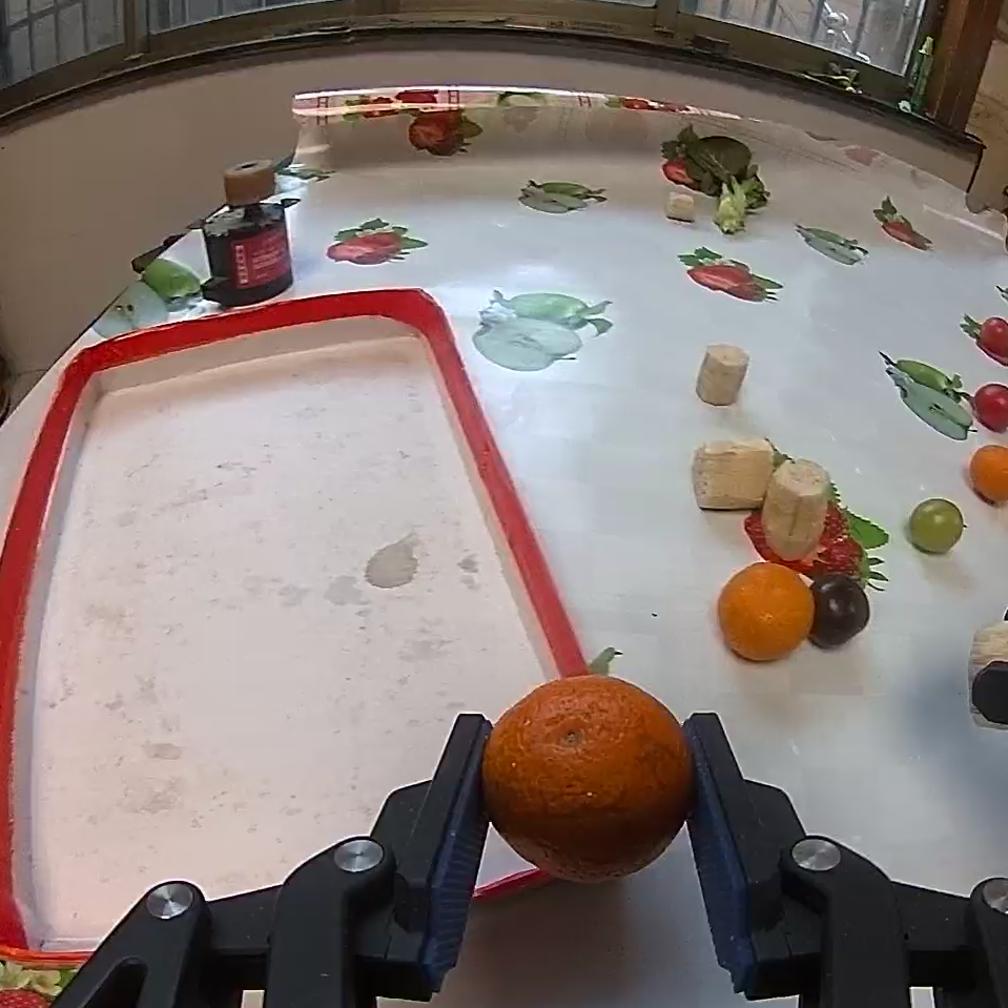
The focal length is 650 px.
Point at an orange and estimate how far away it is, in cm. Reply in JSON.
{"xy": [584, 765], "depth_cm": 9.7}
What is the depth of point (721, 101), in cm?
110.2
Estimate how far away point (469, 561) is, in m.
0.245
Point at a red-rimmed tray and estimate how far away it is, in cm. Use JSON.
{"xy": [176, 348], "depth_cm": 28.6}
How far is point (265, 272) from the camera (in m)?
0.351
